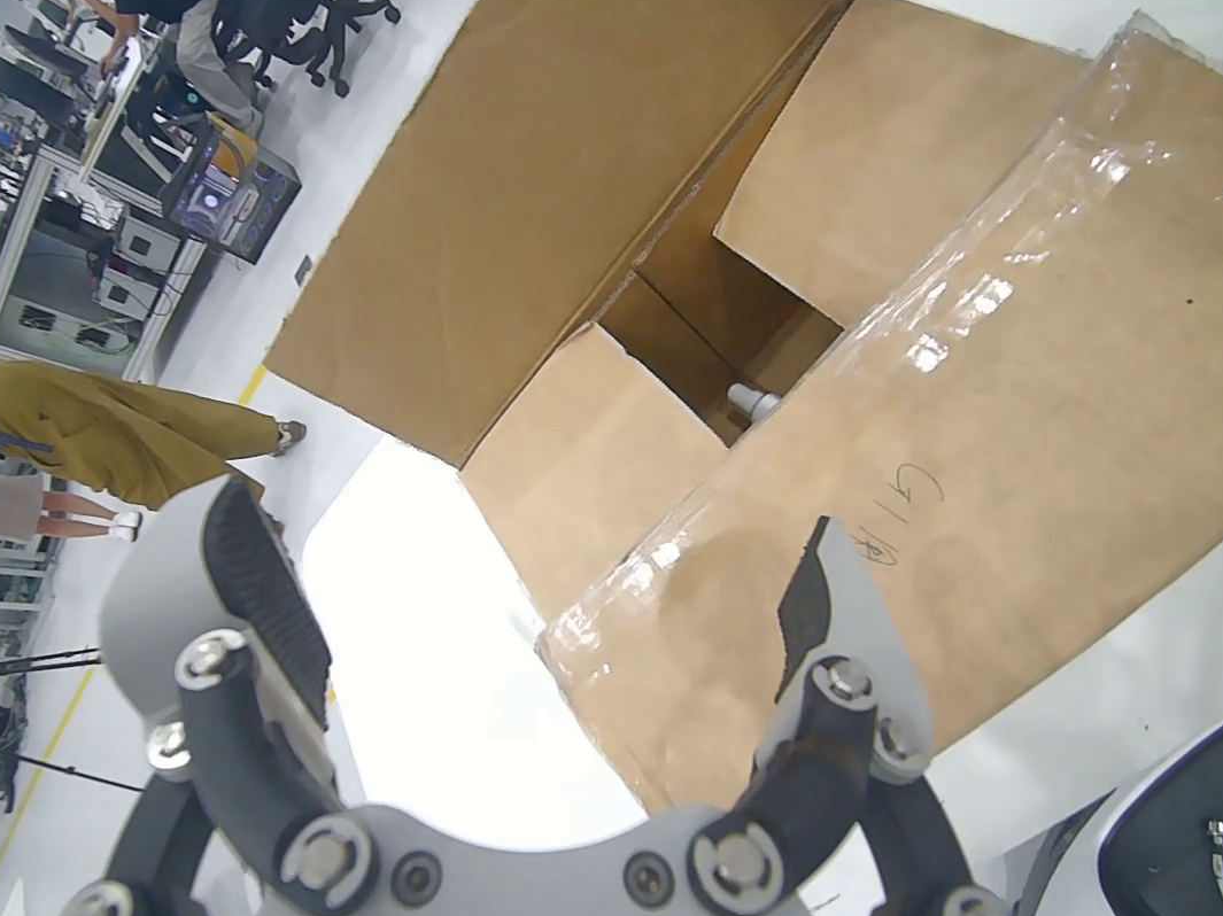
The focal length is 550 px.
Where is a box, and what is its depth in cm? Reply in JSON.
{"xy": [1062, 410], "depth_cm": 15.7}
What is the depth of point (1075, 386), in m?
0.156
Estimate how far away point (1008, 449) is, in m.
0.164
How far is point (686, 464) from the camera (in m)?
0.235
